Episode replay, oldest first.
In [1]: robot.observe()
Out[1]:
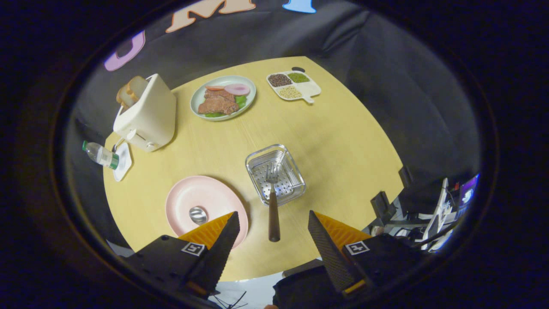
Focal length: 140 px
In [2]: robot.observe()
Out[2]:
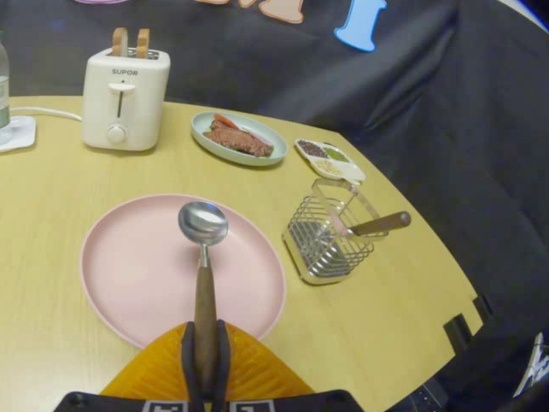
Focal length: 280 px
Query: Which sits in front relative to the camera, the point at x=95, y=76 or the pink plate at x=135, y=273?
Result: the pink plate at x=135, y=273
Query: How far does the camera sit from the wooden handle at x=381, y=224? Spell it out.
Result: twenty-three centimetres
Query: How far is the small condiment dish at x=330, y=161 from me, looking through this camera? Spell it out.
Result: sixty-five centimetres
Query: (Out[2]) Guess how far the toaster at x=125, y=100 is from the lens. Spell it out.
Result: thirty-two centimetres
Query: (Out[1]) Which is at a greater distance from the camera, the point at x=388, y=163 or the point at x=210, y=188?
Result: the point at x=388, y=163
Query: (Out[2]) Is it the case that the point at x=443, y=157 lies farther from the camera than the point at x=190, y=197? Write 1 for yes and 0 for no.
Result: 1
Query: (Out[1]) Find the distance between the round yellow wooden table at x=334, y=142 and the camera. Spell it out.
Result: thirty-six centimetres
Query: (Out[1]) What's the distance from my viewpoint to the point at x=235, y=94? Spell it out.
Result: thirty-four centimetres
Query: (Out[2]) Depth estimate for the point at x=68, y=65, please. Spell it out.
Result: fifty centimetres
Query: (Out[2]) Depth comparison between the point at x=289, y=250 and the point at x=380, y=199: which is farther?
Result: the point at x=380, y=199
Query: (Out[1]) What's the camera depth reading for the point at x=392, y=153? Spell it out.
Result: thirty-eight centimetres
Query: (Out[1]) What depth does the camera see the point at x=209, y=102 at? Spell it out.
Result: thirty-one centimetres
